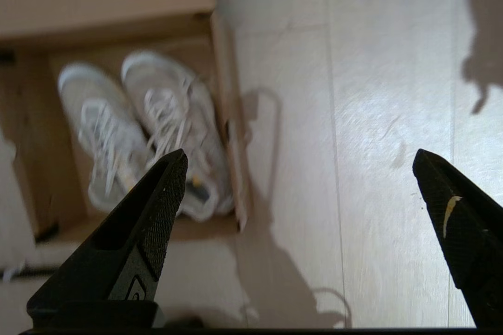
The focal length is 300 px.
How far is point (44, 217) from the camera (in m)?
0.479
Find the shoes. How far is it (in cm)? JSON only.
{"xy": [139, 130], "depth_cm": 47.9}
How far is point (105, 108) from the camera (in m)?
0.471
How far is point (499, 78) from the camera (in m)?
0.503
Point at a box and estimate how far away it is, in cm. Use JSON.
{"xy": [230, 140], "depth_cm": 41.2}
